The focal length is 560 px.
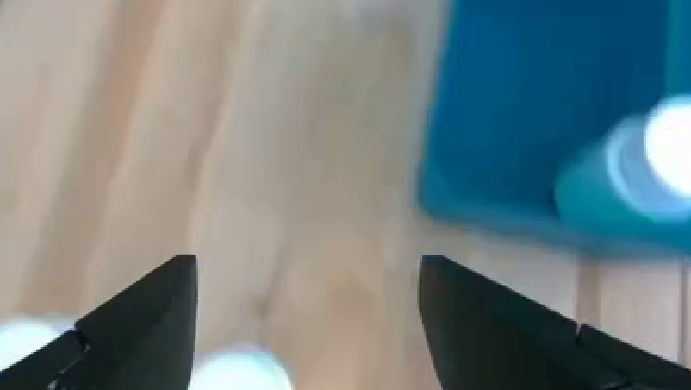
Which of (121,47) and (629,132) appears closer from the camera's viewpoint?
(629,132)

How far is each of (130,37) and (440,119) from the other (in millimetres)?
163

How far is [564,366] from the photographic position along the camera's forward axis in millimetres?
68

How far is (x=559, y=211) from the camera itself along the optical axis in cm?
27.2

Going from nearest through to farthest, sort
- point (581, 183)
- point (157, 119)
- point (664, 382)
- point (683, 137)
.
point (664, 382), point (683, 137), point (581, 183), point (157, 119)

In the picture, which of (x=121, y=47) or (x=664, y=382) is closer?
(x=664, y=382)

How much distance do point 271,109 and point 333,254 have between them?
0.08 meters

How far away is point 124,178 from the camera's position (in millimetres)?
260

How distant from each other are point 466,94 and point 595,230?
0.284ft

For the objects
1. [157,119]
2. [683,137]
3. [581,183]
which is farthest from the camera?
[157,119]

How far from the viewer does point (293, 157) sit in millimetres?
270

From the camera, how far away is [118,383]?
0.06m

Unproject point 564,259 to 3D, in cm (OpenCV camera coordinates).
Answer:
(9.7, 2.9, 26.7)

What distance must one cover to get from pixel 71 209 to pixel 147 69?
0.08 meters

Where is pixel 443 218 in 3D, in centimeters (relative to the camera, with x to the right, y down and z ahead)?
(4.3, 1.0, 26.2)

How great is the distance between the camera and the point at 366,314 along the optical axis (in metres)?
0.25

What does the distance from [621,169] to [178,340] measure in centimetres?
18.8

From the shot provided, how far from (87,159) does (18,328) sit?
10.7 cm

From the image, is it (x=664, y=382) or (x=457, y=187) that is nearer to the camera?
(x=664, y=382)

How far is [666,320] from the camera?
0.26 metres

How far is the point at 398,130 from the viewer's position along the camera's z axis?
0.910 ft

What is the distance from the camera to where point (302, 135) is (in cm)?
27.3

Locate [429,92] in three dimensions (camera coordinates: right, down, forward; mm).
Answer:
(40, -51, 284)
